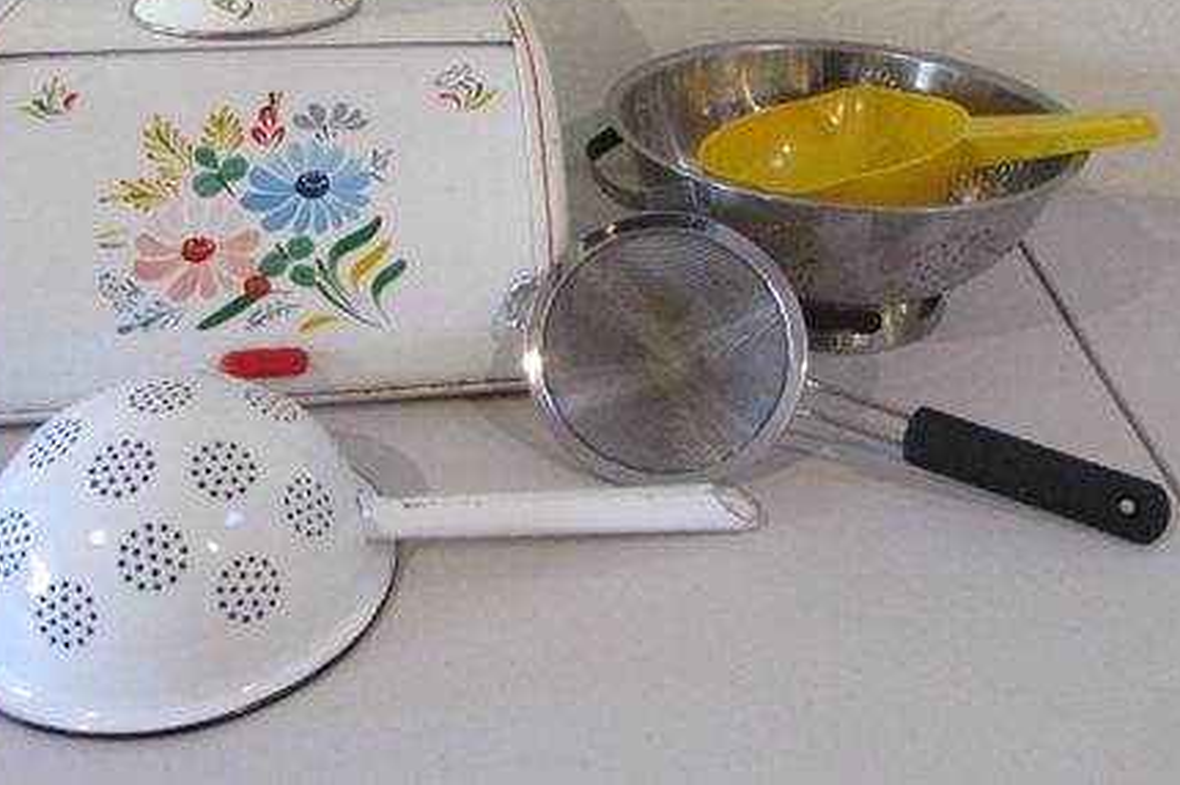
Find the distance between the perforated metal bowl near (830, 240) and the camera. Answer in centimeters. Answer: 95.4 cm
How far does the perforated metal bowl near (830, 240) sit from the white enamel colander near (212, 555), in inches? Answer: 15.0 in
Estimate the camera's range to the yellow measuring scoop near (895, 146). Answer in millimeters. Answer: 1104 mm
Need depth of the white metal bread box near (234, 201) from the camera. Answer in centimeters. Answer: 93.4 cm
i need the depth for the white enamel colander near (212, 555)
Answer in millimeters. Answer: 775 mm
